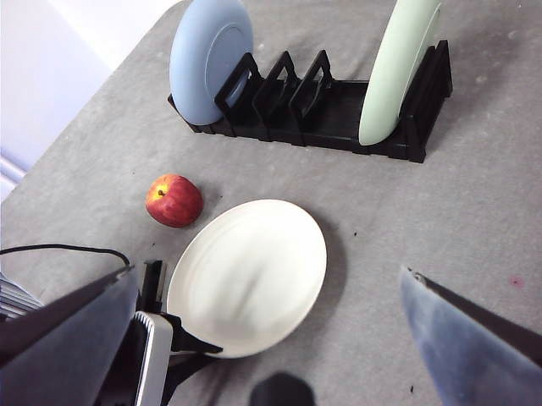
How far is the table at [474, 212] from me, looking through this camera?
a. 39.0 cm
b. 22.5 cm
a
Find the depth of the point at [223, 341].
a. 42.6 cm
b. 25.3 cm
a
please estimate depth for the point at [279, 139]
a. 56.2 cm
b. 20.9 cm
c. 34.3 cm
a
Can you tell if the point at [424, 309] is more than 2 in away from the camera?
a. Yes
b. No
a
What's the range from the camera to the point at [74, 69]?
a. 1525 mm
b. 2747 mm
a
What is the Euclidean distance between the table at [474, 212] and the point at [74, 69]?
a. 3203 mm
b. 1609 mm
b
